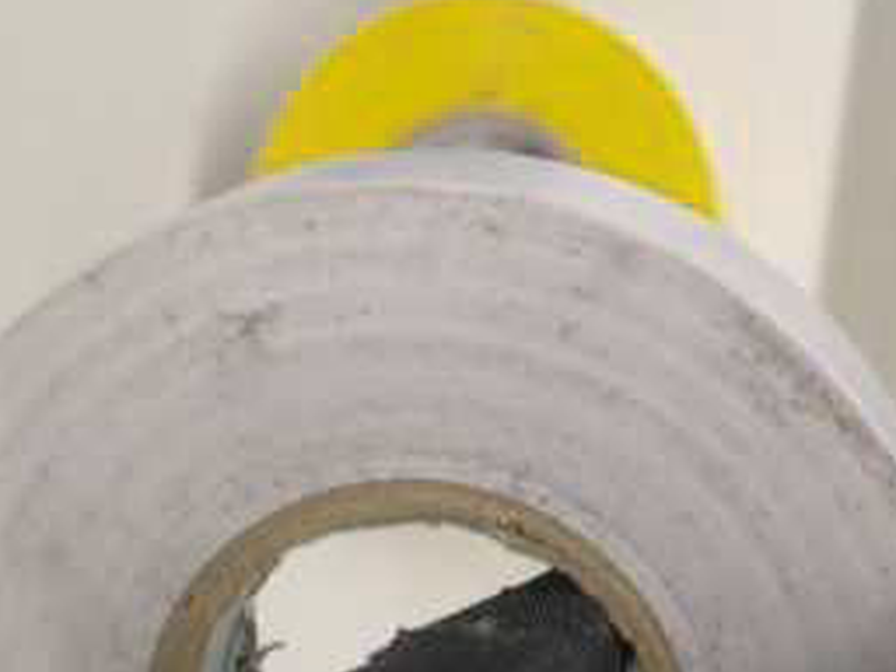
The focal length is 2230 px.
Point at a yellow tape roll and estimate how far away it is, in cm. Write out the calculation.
Pixel: (474, 64)
Opposite edges: (311, 76), (683, 112)
Span in pixels = √((683 - 311)² + (112 - 76)²) = 374 px
Physical span ≈ 6.0 cm
Depth = focal length × physical span / span in pixels = 2230 × 6.0 / 374 = 35.8 cm
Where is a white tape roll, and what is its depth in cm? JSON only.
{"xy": [537, 337], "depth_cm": 13.5}
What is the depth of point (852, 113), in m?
0.37
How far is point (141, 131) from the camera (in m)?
0.38
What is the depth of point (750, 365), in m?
0.14
